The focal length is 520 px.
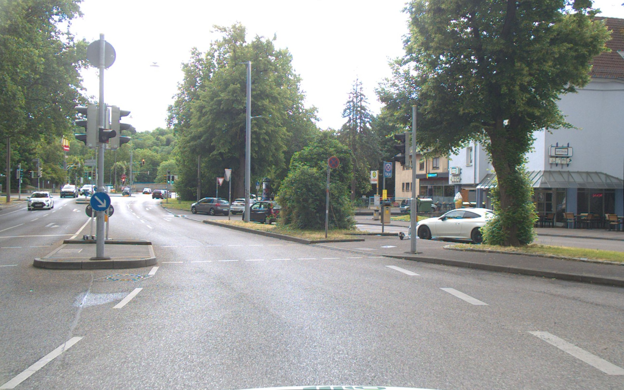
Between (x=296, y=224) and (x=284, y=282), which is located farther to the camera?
(x=296, y=224)

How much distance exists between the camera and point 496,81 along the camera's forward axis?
14152mm

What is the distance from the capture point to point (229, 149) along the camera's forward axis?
56.1 meters

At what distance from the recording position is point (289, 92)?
2608 inches

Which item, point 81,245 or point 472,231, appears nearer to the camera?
point 81,245

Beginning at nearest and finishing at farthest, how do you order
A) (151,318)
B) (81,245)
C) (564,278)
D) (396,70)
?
1. (151,318)
2. (564,278)
3. (81,245)
4. (396,70)

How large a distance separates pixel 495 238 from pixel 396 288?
7.76 meters

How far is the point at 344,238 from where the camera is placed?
1895 centimetres

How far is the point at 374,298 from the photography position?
818cm

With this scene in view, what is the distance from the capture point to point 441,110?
50.8ft

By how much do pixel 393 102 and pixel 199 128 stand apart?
1645 inches

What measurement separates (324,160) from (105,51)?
12.8 metres

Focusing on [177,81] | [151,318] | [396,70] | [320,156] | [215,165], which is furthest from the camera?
[177,81]

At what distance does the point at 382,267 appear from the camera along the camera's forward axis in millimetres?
12163

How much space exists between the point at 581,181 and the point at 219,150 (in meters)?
31.8

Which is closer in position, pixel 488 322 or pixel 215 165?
pixel 488 322

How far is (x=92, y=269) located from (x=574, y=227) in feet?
90.7

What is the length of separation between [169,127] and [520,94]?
57182mm

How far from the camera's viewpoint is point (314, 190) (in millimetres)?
22061

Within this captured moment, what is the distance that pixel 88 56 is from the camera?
1112 cm

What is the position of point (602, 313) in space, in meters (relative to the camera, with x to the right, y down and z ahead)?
(4.03, 1.64, 7.42)

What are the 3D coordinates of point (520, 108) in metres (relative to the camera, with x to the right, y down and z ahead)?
(5.84, -2.29, 15.02)

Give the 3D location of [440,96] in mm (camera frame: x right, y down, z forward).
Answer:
(3570, -2622, 15130)
